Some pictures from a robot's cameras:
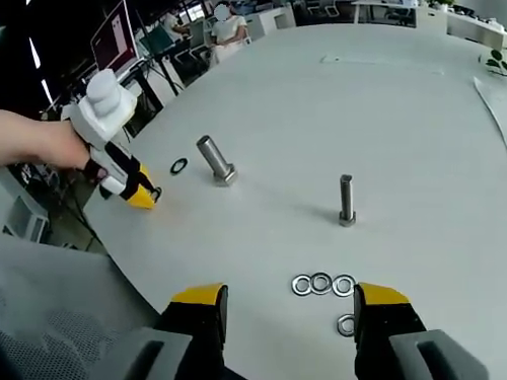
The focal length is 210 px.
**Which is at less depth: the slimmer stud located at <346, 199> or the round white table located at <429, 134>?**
The slimmer stud.

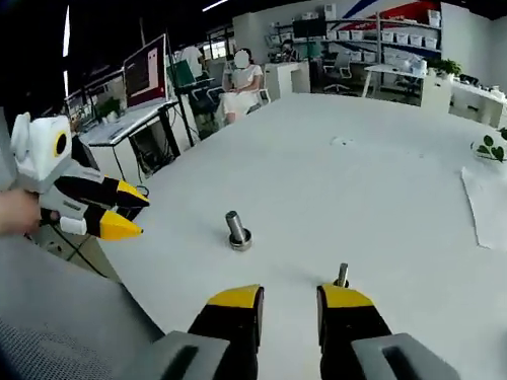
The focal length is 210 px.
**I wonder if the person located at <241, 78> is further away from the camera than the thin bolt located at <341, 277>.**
Yes.

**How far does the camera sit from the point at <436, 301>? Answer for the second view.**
~17.4 centimeters.

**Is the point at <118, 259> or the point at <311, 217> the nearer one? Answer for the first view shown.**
The point at <311, 217>.

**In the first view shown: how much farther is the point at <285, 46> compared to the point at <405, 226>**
~47.5 centimeters.

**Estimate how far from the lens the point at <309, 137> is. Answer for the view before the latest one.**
~27.7 centimeters.

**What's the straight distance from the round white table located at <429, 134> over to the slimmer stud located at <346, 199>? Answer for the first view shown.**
~18.2 centimeters.

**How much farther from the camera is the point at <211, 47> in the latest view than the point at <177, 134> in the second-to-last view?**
460.8 centimeters.

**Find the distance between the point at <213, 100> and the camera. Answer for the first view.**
~48.1 centimeters.

